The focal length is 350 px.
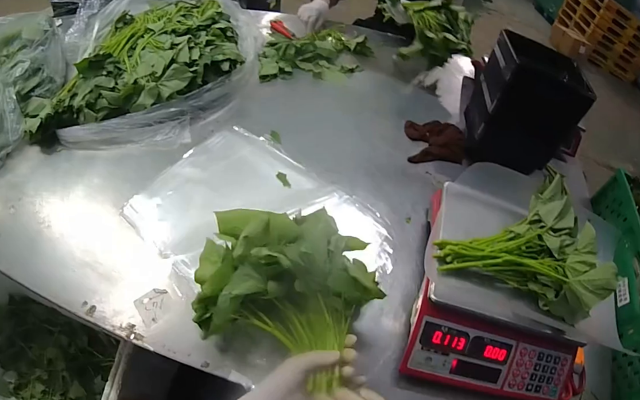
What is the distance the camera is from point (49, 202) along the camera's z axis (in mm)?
585

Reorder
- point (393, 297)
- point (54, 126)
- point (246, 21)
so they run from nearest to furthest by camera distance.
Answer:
point (393, 297) < point (54, 126) < point (246, 21)

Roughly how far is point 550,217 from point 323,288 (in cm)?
36.9

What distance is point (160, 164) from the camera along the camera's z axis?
0.671 metres

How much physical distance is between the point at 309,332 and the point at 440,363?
0.652 feet

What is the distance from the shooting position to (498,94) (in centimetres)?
60.9

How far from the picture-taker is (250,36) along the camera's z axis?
95.2 cm

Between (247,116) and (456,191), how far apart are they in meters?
0.479

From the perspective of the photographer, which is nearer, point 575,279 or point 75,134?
point 575,279

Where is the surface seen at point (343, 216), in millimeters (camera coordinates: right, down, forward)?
(42, 28, 612)

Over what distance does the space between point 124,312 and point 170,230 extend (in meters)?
0.166

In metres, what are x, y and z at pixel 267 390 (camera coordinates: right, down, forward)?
(-0.062, 0.221, 0.367)

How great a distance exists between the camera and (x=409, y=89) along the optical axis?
3.008 feet

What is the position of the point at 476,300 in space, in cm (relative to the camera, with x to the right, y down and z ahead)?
(21.9, 13.3, 44.0)

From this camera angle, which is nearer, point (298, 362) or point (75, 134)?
point (298, 362)

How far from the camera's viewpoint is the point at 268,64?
0.885m

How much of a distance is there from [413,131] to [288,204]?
1.167 feet

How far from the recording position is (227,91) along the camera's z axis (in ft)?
2.715

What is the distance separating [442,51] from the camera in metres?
0.845

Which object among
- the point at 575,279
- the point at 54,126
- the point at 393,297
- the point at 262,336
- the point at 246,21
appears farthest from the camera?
the point at 246,21

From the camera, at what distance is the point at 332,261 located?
442 millimetres

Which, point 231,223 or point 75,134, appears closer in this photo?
point 231,223

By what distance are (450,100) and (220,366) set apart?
2.769 feet
